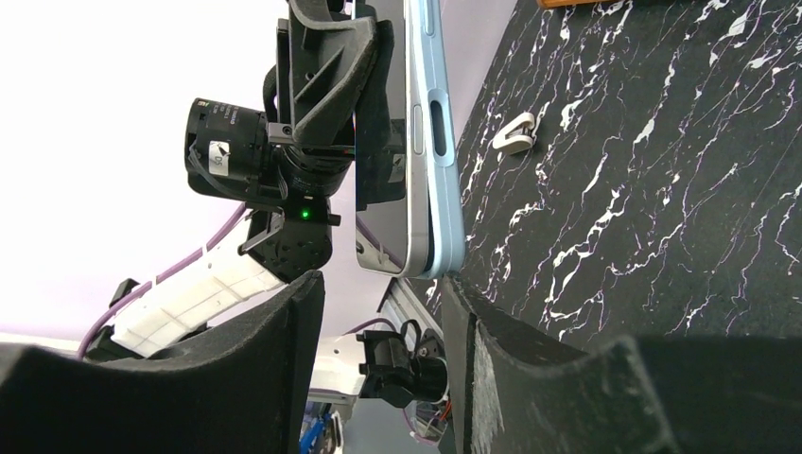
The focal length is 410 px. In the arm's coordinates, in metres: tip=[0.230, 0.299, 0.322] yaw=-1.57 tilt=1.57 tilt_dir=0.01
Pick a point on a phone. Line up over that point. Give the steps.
Phone: pixel (393, 227)
Where the gripper would land: (801, 397)
Gap right in the image ≈ 0.010 m, after correcting for the viewing angle (in raw pixels, the point is left of the landing spot)
Gap up in the image ≈ 0.017 m
Image right, in the arm's axes = (cos(yaw), sin(yaw)) = (cos(-1.57), sin(-1.57)) = (0.001, -1.000)
Image up, in the arm's axes = (-sin(yaw), cos(yaw)) = (1.000, 0.001)
Move = gap right * image right + gap up * image up = 0.010 * (0.001, -1.000) + 0.017 * (1.000, 0.001) = (0.017, -0.010) m
Goal = tip + move = (0.230, 0.299) + (0.017, -0.010) = (0.247, 0.289) m
Distance to move = sqrt(0.017^2 + (-0.010)^2) = 0.01972 m
Lined up before moving (within 0.02 m)? 0.01972 < 0.02, so yes
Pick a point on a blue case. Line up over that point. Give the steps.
Blue case: pixel (427, 37)
Where the gripper would land: (801, 397)
Gap right in the image ≈ 0.062 m, after correcting for the viewing angle (in raw pixels, the point is left of the landing spot)
Gap up in the image ≈ 0.058 m
Image right, in the arm's axes = (cos(yaw), sin(yaw)) = (cos(-1.57), sin(-1.57)) = (0.001, -1.000)
Image up, in the arm's axes = (-sin(yaw), cos(yaw)) = (1.000, 0.001)
Move = gap right * image right + gap up * image up = 0.062 * (0.001, -1.000) + 0.058 * (1.000, 0.001) = (0.058, -0.062) m
Goal = tip + move = (0.230, 0.299) + (0.058, -0.062) = (0.288, 0.237) m
Distance to move = sqrt(0.058^2 + (-0.062)^2) = 0.085 m
Lined up before moving (within 0.02 m)? 0.085 >= 0.02, so no
